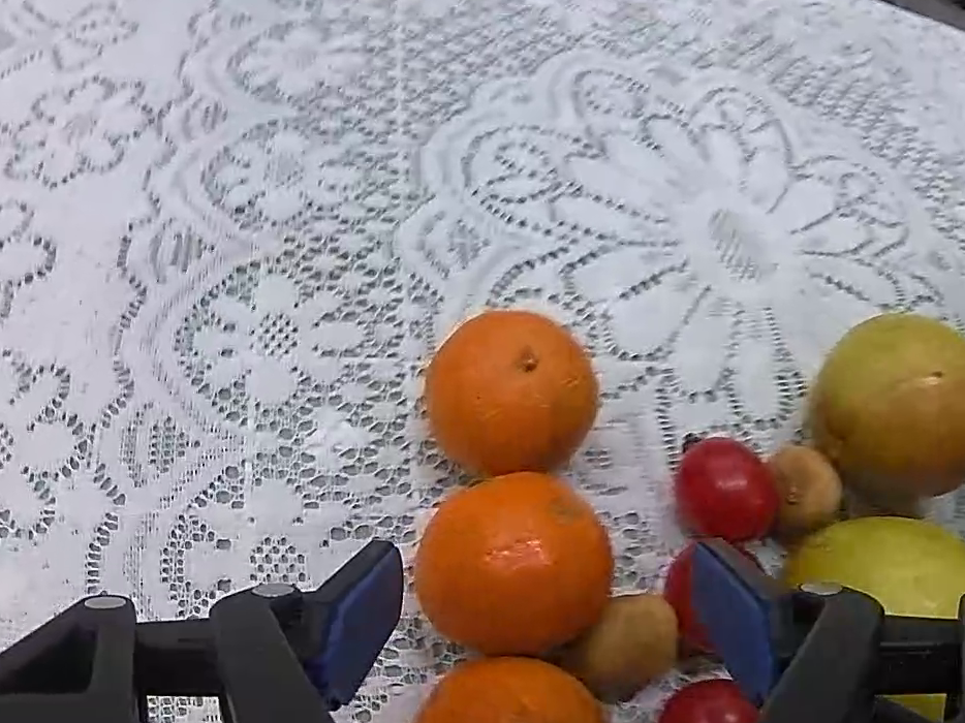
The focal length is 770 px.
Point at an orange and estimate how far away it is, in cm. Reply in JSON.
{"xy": [515, 566], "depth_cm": 16.9}
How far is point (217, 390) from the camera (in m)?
0.21
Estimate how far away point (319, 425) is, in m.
0.22
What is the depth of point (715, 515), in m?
0.21
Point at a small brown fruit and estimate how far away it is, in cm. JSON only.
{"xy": [629, 646], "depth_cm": 18.2}
